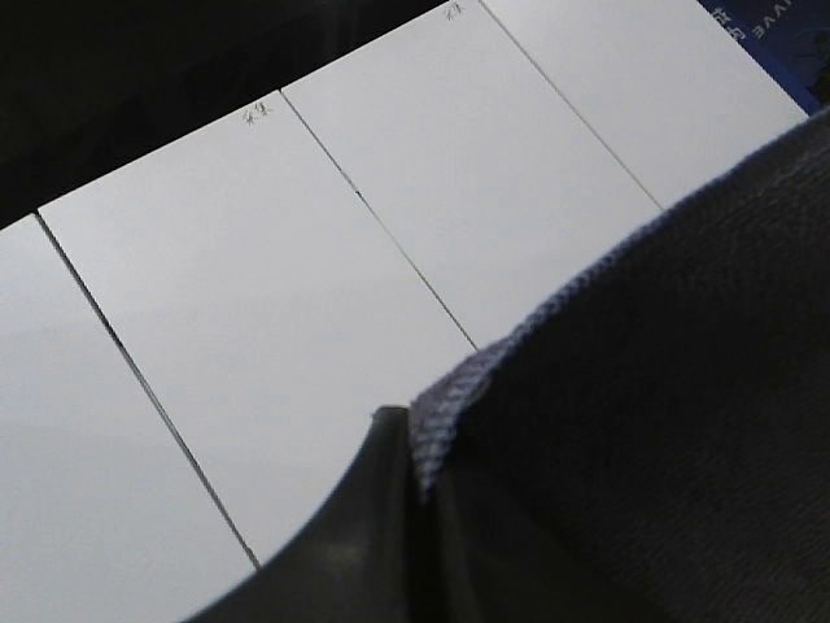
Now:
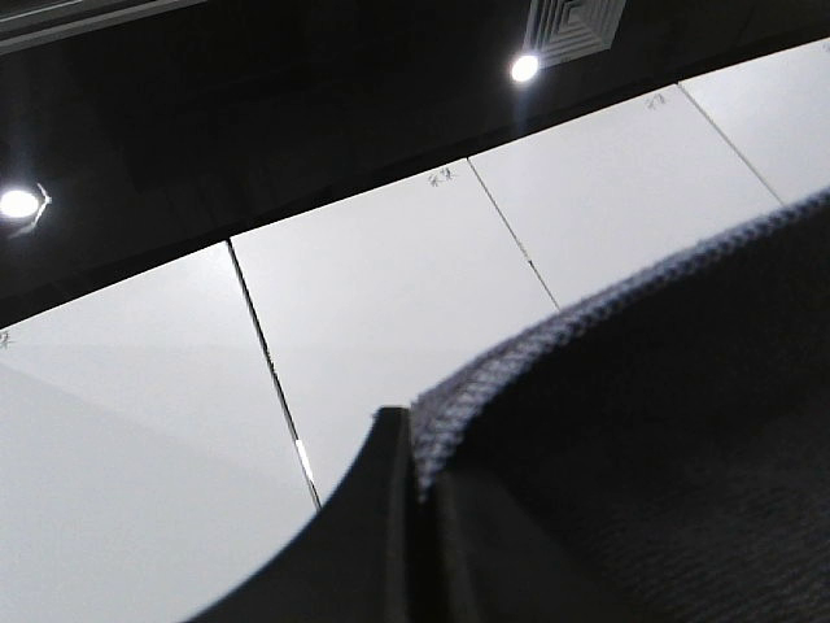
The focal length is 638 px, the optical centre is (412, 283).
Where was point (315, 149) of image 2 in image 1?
[111, 58]
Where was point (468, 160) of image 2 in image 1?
[281, 91]
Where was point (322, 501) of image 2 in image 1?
[196, 456]
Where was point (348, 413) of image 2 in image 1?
[206, 370]
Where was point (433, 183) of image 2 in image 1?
[250, 122]
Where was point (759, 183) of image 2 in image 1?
[550, 87]
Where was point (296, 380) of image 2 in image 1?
[146, 349]
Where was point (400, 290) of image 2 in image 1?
[235, 240]
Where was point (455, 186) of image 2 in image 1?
[272, 123]
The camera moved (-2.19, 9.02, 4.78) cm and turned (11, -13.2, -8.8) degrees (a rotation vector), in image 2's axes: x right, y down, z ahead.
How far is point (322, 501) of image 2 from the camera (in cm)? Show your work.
Same point in image 1: (196, 456)
Lens distortion: small
With the camera's turn undone = (196, 456) rotated by (-11, 13.2, 8.8) degrees = (308, 557)
Shift in y = 557 − 501 = 56 px
Pixels from centre = 557 − 283 = 274 px
Depth = (focal length × move down − pixels from centre × move ahead) / shift = (638 × 9.02 − 274 × 4.78) / 56 = (5754.76 − 1309.72) / 56 = 4445.04 / 56 = 79.4 cm
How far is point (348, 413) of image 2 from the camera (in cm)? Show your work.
Same point in image 1: (206, 370)
Lens distortion: small
With the camera's turn undone = (206, 370) rotated by (-11, 13.2, 8.8) degrees = (334, 470)
Shift in y = 470 − 413 = 57 px
Pixels from centre = 470 − 283 = 187 px
Depth = (focal length × move down − pixels from centre × move ahead) / shift = (638 × 9.02 − 187 × 4.78) / 57 = (5754.76 − 893.86) / 57 = 4860.9 / 57 = 85.3 cm
